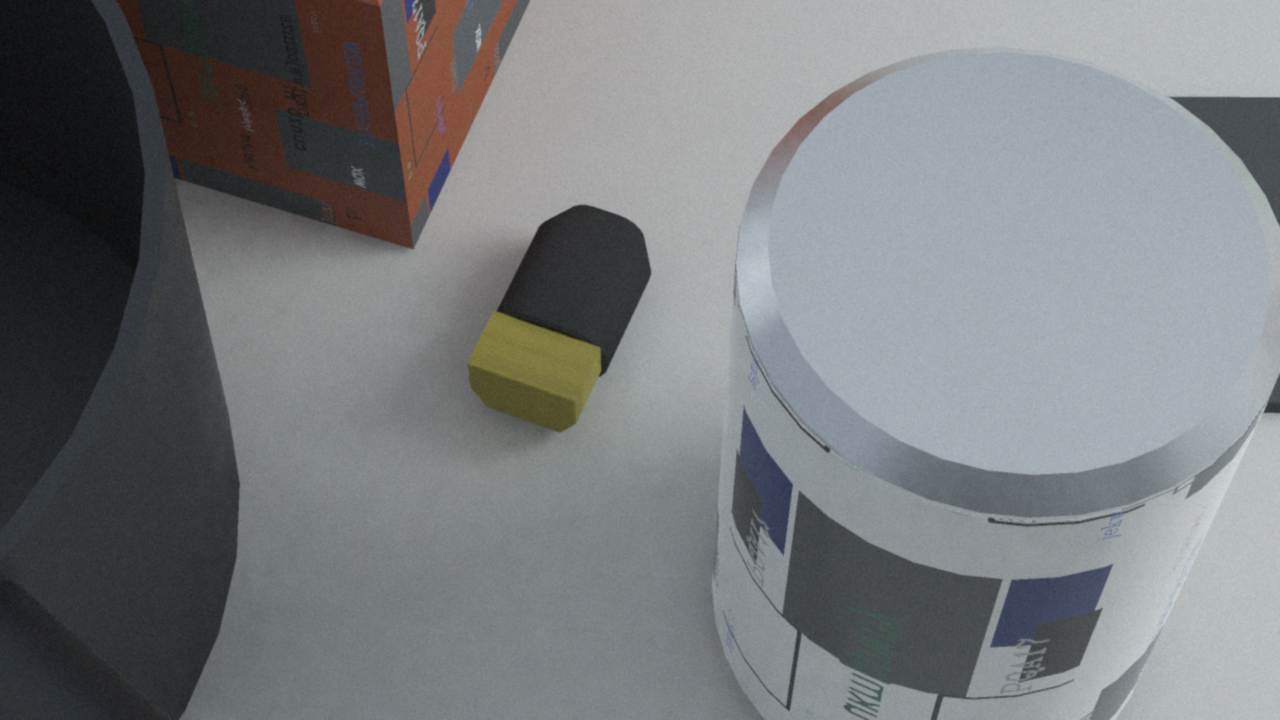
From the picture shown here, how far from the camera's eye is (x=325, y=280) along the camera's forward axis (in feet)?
1.47

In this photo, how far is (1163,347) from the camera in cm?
31.3

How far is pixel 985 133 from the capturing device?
330 mm

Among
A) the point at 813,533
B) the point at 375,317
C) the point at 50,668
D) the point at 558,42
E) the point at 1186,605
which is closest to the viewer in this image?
the point at 50,668

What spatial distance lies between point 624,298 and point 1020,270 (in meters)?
0.12

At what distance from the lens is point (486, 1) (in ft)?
1.47

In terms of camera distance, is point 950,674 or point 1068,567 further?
point 950,674

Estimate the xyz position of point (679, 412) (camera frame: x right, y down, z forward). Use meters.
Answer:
(0.007, 0.009, 0.434)

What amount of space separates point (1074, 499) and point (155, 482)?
134 millimetres

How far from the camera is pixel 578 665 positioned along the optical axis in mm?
410

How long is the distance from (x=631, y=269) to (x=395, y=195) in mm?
44

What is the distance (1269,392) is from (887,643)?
67mm

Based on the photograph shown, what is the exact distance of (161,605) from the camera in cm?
37.5

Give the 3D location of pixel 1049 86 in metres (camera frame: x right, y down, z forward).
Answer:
(0.056, -0.038, 0.334)

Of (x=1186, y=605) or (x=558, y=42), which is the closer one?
(x=1186, y=605)

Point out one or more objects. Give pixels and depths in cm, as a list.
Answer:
- can (983, 389): 31.0 cm

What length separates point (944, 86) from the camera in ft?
1.10

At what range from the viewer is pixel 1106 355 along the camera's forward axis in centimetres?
31.3
